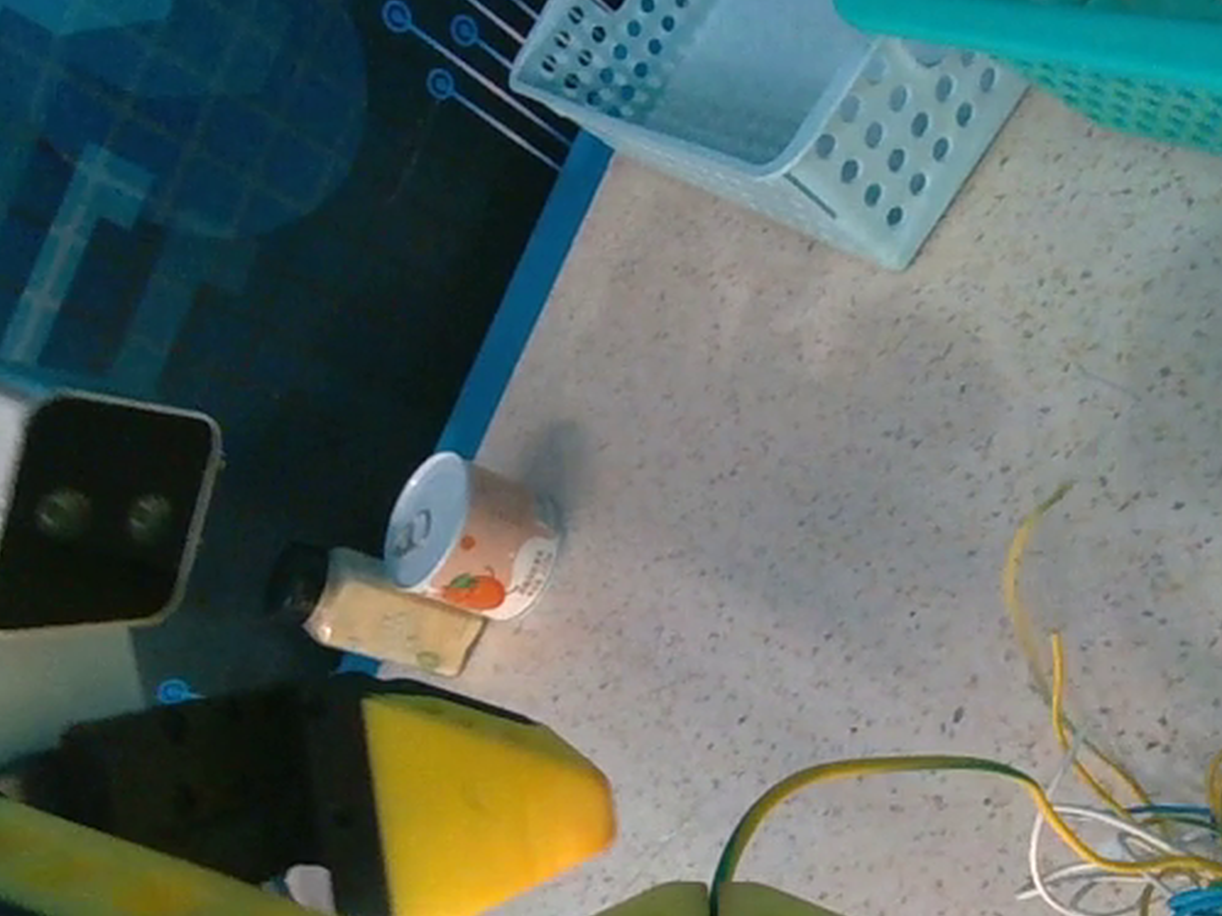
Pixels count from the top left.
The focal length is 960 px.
From where this photo was taken, how far away is the small can located at (x=468, y=542)? No need to be exact.
18 inches
Determine the physical width of the small can located at (x=468, y=542). No need to be exact.
4 inches
Let me know the depth of the white perforated basket located at (x=735, y=84). No need to be exact.
20 inches
